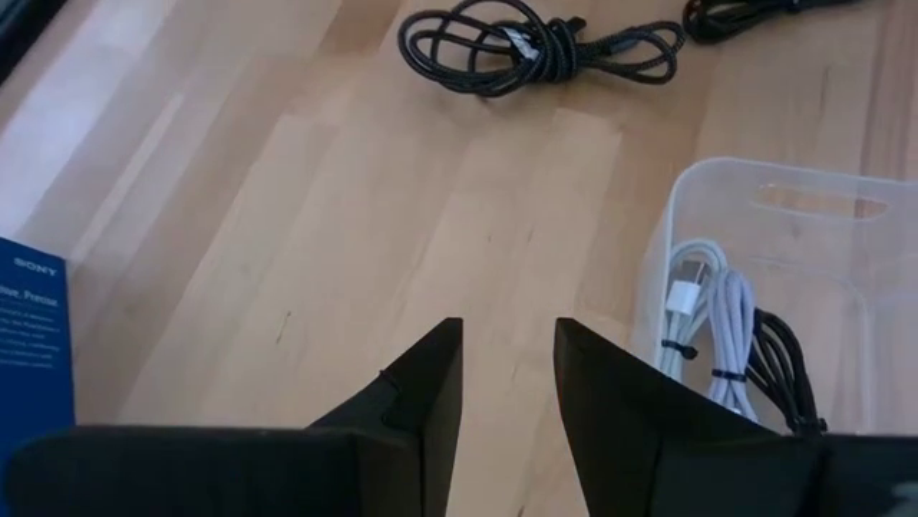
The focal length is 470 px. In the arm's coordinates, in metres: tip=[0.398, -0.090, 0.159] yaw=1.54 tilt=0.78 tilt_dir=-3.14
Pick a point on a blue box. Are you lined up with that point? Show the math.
Blue box: pixel (36, 374)
Where the gripper would land, going straight down: (492, 421)
Gap right in the image ≈ -0.262 m
Gap up in the image ≈ 0.025 m
Image right, in the arm's axes = (cos(yaw), sin(yaw)) = (cos(1.54), sin(1.54)) = (0.031, 1.000)
Image up, in the arm's axes = (-sin(yaw), cos(yaw)) = (-1.000, 0.031)
Move = gap right × image right + gap up × image up = -0.262 × (0.031, 1.000) + 0.025 × (-1.000, 0.031) = (-0.033, -0.261) m
New position = tip + move = (0.398, -0.090) + (-0.033, -0.261) = (0.365, -0.351) m
Length of the move = √((-0.033)² + (-0.261)²) = 0.263 m
Lined up (within 0.02 m)? 0.263 ≥ 0.02, so no
